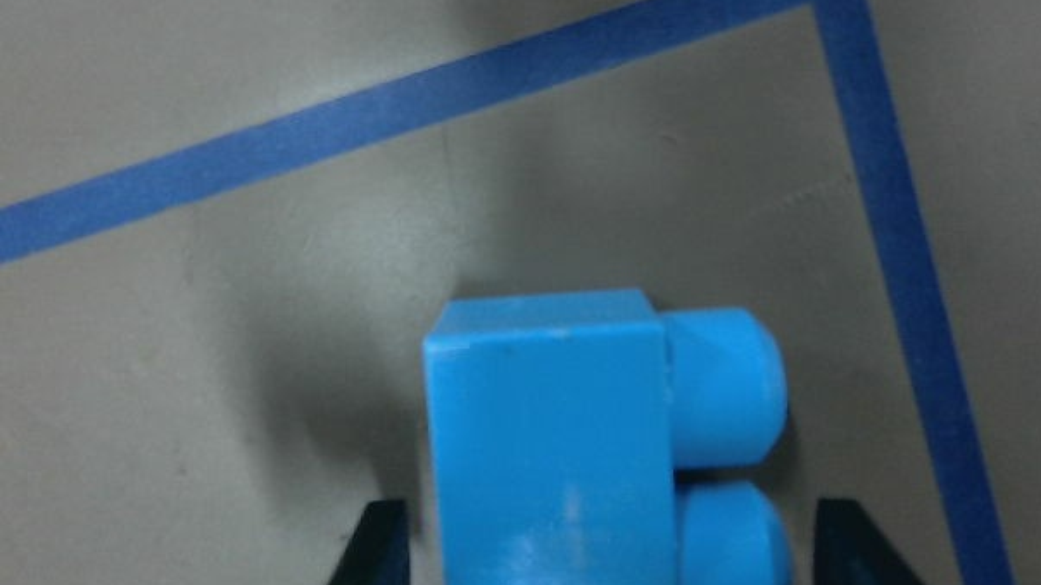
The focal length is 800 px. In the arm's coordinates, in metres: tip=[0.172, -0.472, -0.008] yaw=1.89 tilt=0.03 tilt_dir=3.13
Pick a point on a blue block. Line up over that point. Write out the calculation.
Blue block: pixel (565, 397)
Where the gripper would land: (619, 524)
Error right in the image ≈ -0.011 m
Error up in the image ≈ 0.035 m
Image right, in the arm's axes = (cos(yaw), sin(yaw)) = (cos(1.89), sin(1.89)) = (-0.314, 0.949)
Image up, in the arm's axes = (-sin(yaw), cos(yaw)) = (-0.949, -0.314)
Move = error right × image right + error up × image up = -0.011 × (-0.314, 0.949) + 0.035 × (-0.949, -0.314) = (-0.030, -0.021) m
Goal = tip + move = (0.172, -0.472) + (-0.030, -0.021) = (0.142, -0.493) m
Distance to move = √((-0.030)² + (-0.021)²) = 0.037 m
Already lined up (within 0.02 m)? 0.037 ≥ 0.02, so no
